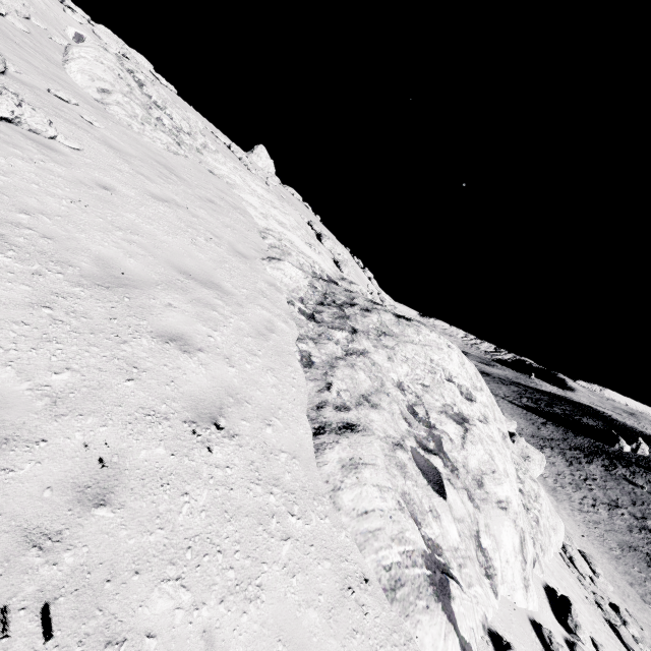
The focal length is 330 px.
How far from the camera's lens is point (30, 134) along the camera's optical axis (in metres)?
6.12

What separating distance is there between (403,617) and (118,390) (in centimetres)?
400

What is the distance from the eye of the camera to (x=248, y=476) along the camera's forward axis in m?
3.59

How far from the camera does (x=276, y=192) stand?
71.9ft

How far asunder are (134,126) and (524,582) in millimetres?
16467

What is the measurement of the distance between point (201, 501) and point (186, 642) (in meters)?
0.97

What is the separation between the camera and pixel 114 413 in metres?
3.04

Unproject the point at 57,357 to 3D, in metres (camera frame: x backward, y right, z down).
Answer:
(-3.06, -2.52, 0.30)

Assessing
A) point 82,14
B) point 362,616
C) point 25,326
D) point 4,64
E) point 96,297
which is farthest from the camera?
point 82,14

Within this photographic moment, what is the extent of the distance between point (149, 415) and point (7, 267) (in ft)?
7.42

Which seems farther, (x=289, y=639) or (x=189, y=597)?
(x=289, y=639)

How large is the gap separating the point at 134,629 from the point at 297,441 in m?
2.64

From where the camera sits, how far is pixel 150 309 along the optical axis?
4.45m

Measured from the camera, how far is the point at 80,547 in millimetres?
2223

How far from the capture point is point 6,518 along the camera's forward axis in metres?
2.08

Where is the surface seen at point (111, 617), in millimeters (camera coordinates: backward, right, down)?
(-2090, -1375, 1878)

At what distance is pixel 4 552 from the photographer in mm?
1969

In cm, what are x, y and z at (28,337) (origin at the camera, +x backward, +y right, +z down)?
(-304, -277, 11)

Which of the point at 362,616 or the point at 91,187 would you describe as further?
the point at 91,187

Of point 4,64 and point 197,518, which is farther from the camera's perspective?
point 4,64

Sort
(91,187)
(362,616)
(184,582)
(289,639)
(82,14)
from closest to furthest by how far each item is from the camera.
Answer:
(184,582) < (289,639) < (362,616) < (91,187) < (82,14)

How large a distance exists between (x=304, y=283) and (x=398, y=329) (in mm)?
3007

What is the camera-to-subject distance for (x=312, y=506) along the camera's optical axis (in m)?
3.95
